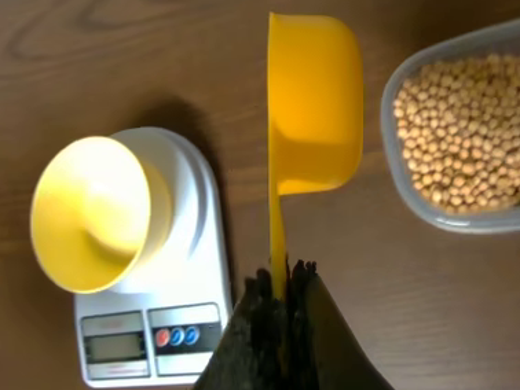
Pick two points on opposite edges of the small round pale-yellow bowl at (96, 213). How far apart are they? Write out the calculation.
Physical size ≈ 12.0 cm
Edges: (79, 292), (103, 136)
Size in the image = √((103 − 79)² + (292 − 136)²) = 158 px
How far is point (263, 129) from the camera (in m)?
0.393
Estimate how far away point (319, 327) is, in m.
0.069
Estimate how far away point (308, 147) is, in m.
0.108
